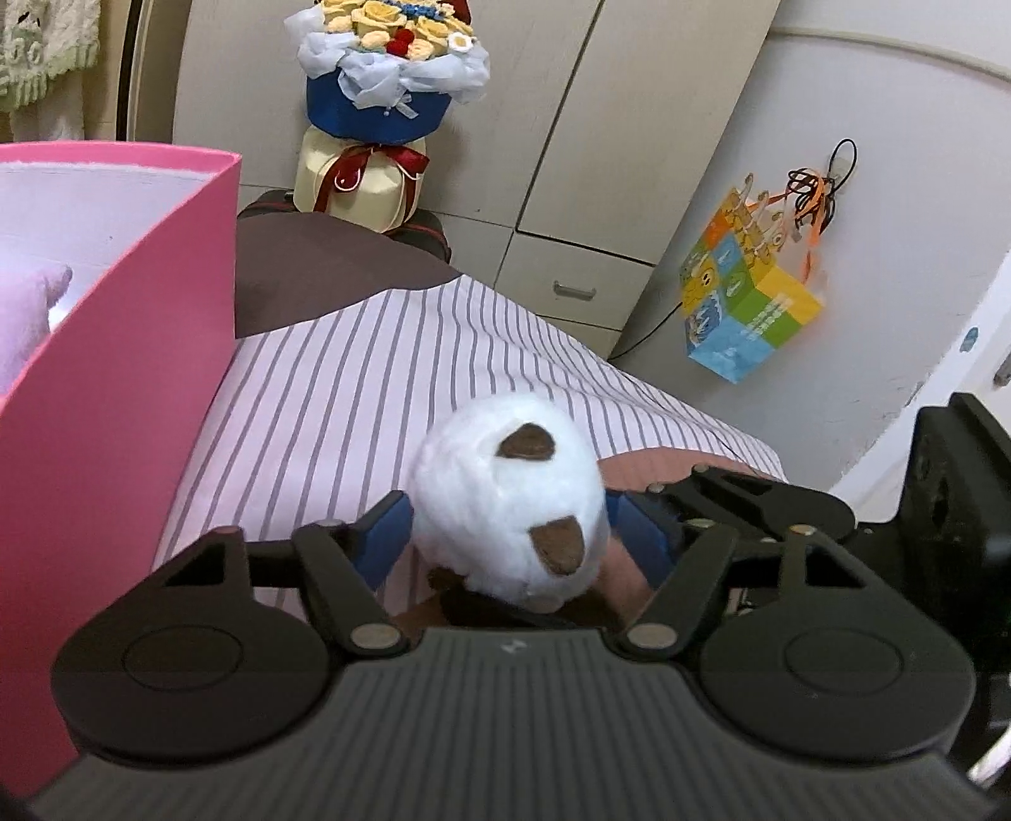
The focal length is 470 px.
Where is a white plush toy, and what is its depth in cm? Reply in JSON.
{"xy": [503, 489], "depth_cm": 14.1}
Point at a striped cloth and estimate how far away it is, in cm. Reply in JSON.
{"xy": [321, 414], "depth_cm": 21.1}
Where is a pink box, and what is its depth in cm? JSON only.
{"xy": [131, 263], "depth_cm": 9.4}
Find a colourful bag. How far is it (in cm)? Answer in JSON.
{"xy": [745, 297], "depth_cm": 56.1}
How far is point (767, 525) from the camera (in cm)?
15.5
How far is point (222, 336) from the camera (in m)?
0.20
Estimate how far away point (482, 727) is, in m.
0.04
